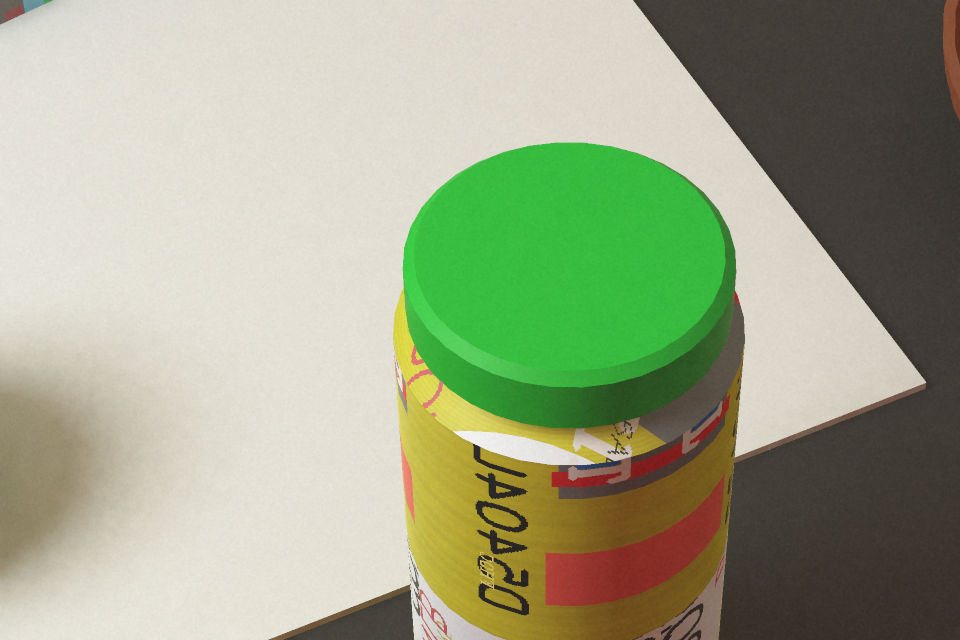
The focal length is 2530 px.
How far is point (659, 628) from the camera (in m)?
0.484
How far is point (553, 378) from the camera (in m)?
0.426
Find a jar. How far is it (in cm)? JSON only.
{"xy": [568, 400], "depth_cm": 42.9}
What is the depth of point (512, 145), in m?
0.677
